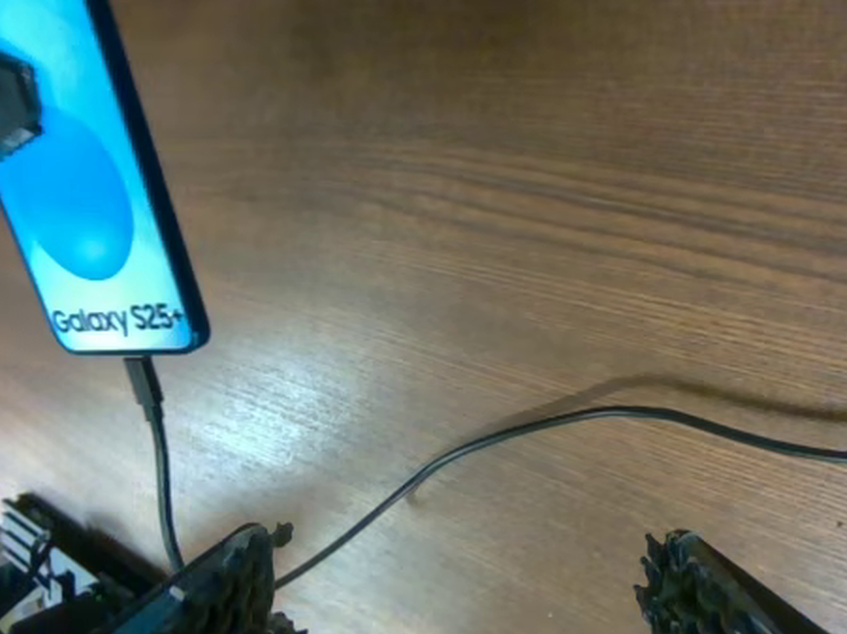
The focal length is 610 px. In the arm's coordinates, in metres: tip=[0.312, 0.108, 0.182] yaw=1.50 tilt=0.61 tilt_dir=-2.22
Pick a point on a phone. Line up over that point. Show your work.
Phone: pixel (79, 185)
Going straight down, the gripper lands at: (689, 376)
Error right in the picture ≈ -0.159 m
Error up in the picture ≈ 0.071 m
Picture right, in the arm's axes = (cos(yaw), sin(yaw)) = (cos(1.50), sin(1.50)) = (0.071, 0.997)
Picture up, in the arm's axes = (-sin(yaw), cos(yaw)) = (-0.997, 0.071)
Move = error right · picture right + error up · picture up = -0.159 · (0.071, 0.997) + 0.071 · (-0.997, 0.071) = (-0.082, -0.153) m
Target = tip + move = (0.312, 0.108) + (-0.082, -0.153) = (0.230, -0.045) m
Length of the move = √((-0.082)² + (-0.153)²) = 0.174 m
Lined up already (within 0.02 m)? 0.174 ≥ 0.02, so no
